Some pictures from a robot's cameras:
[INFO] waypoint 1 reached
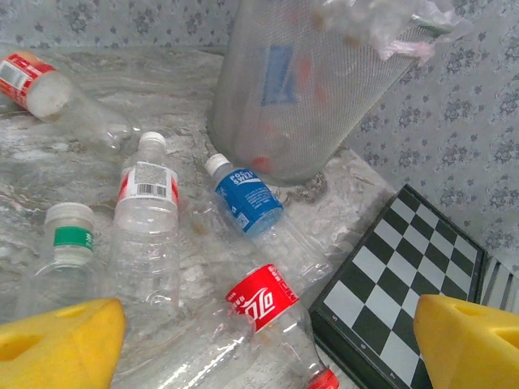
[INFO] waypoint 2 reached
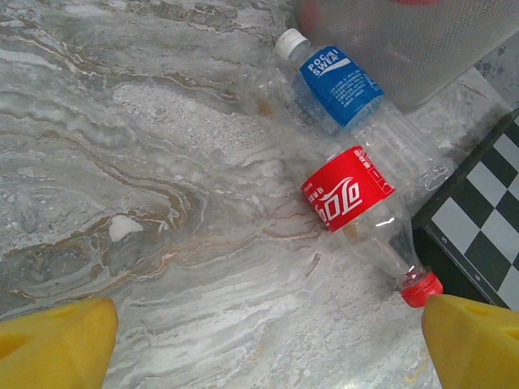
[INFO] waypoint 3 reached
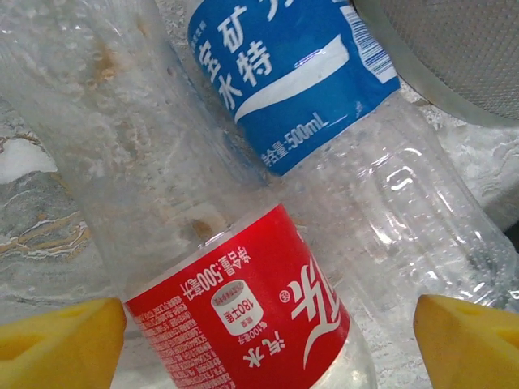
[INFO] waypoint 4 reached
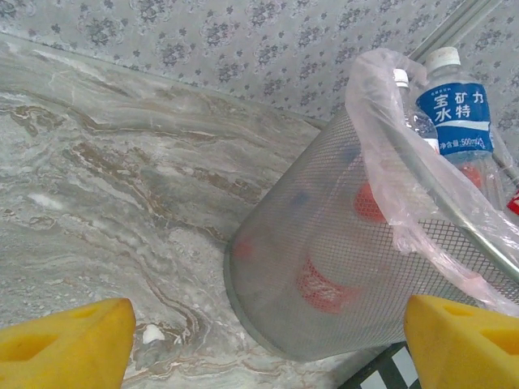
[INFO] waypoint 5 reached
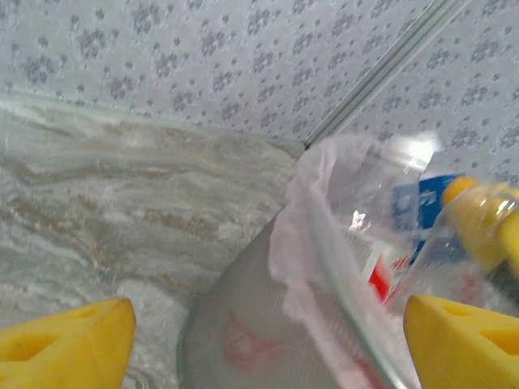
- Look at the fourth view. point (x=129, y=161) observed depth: 0.423 m
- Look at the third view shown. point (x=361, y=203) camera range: 0.171 m
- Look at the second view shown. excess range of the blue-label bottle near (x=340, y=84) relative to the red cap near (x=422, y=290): 0.054 m
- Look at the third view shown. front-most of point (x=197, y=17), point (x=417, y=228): Point (x=197, y=17)
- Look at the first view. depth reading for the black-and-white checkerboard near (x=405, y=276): 0.424 m
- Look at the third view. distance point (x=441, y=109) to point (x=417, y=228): 0.076 m
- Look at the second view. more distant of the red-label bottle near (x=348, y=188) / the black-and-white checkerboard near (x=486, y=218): The black-and-white checkerboard
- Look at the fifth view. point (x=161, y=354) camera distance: 0.359 m
